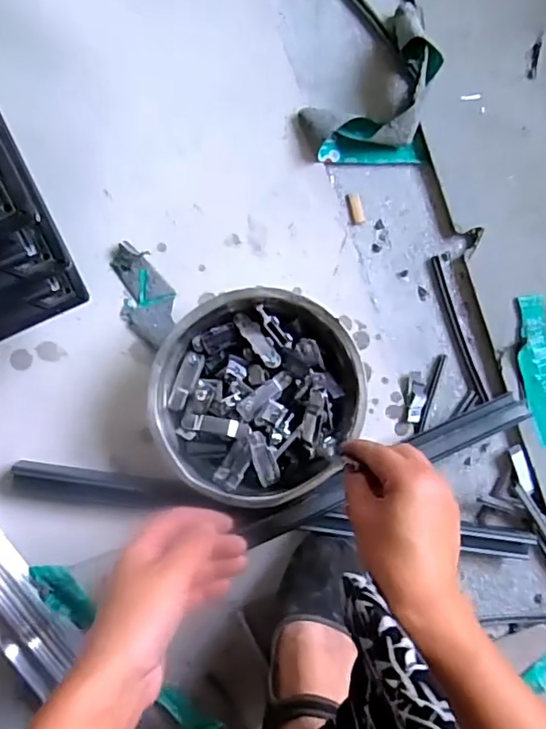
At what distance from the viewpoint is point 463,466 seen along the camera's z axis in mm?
567

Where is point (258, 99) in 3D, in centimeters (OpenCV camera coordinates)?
(-1.4, -24.8, 53.4)

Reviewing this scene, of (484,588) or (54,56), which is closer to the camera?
(54,56)

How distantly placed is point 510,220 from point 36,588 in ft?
1.84

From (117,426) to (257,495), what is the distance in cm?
14.3

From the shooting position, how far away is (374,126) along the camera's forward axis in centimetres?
53.4

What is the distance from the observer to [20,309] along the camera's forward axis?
44.3 centimetres

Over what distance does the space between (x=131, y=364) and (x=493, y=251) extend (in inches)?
14.36

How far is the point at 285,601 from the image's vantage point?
0.51 metres

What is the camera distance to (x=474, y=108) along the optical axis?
553 mm

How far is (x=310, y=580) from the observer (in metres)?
0.51

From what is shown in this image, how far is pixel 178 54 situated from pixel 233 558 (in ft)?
1.45

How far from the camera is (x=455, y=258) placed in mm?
562

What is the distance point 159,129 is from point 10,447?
317mm

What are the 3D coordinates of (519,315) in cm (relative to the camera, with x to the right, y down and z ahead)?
(24.1, -4.8, 55.7)

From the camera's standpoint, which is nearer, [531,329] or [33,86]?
[33,86]

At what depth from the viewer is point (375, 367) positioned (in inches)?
21.87

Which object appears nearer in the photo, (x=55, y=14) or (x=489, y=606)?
(x=55, y=14)

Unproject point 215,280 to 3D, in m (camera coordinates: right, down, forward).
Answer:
(-0.054, -0.078, 0.534)

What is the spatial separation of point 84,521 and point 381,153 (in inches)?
17.46

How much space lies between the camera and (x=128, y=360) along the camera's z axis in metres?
0.52
